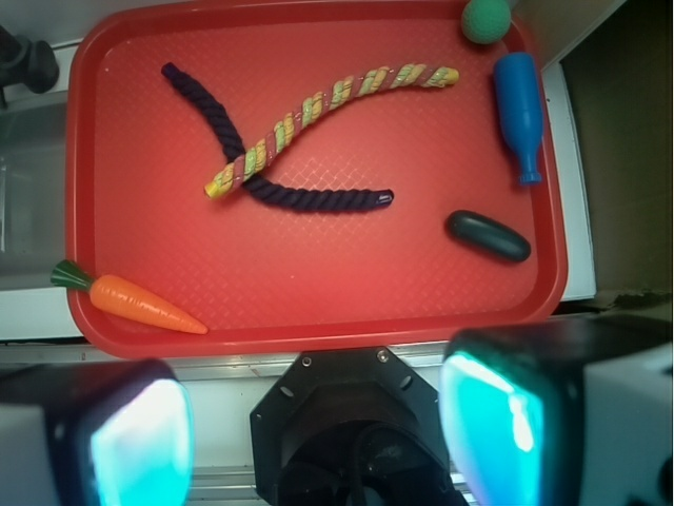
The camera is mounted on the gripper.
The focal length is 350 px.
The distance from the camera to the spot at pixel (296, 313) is 29 centimetres.
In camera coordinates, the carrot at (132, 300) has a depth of 26 centimetres.
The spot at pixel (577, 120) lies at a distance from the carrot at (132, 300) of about 42 centimetres.
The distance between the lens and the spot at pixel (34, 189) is 29 centimetres.
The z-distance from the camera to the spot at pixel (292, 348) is 27 centimetres.
